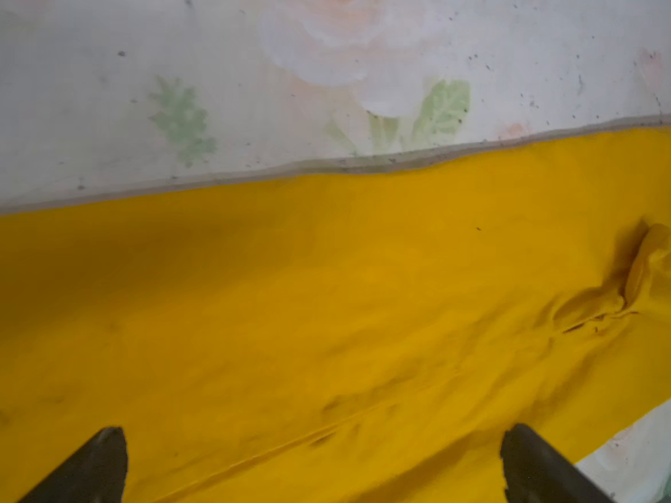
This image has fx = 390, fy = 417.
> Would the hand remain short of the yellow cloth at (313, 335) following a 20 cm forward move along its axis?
No.
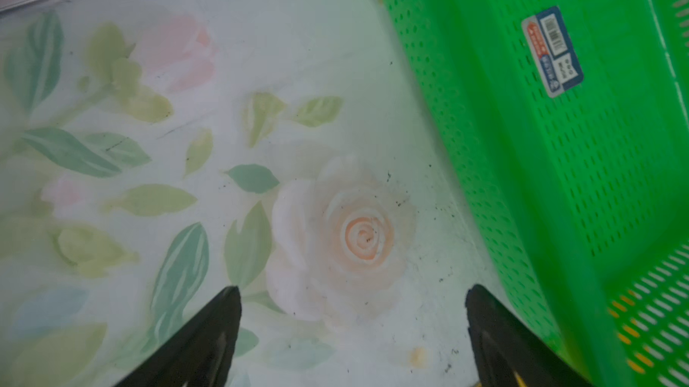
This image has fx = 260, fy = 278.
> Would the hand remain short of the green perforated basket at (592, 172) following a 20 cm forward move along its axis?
No.
